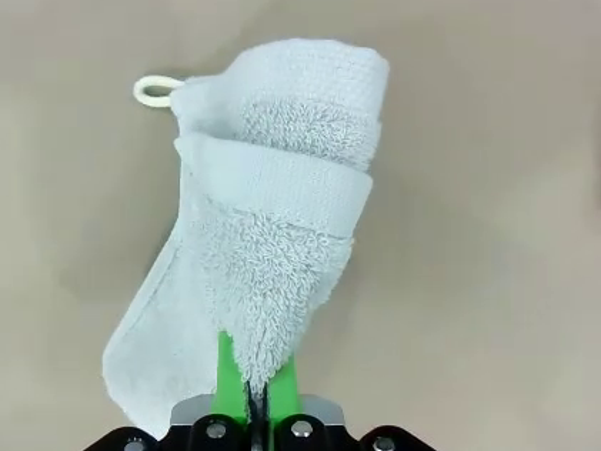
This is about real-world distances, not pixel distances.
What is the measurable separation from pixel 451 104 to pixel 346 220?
211mm

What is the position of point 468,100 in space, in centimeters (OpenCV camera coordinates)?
(10.5, -7.6, 30.3)

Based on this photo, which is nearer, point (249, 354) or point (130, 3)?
point (249, 354)

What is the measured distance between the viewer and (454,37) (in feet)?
0.959

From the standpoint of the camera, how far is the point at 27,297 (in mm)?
314

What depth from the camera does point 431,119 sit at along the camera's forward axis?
0.999 ft

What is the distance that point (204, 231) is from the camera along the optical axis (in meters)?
0.133

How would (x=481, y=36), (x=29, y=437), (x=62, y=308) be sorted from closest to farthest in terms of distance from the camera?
1. (x=481, y=36)
2. (x=62, y=308)
3. (x=29, y=437)

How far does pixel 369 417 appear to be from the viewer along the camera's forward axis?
358 millimetres

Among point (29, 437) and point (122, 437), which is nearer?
point (122, 437)

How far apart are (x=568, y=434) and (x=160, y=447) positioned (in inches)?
16.23

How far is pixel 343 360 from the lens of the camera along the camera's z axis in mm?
343

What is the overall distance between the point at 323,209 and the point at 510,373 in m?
0.306

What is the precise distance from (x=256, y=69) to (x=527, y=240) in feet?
0.873

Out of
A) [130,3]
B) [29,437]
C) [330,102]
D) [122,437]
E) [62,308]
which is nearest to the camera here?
[122,437]

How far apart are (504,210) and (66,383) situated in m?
0.325

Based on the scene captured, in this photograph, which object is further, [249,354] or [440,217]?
[440,217]

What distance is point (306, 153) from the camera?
0.403 feet

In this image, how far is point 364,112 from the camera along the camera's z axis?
0.124 m

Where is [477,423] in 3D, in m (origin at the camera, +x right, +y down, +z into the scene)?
(0.141, 0.152, 0.369)

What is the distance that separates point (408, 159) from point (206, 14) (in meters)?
0.147

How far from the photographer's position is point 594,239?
33.5cm

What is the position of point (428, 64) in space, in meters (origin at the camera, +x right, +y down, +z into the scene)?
(0.078, -0.096, 0.296)
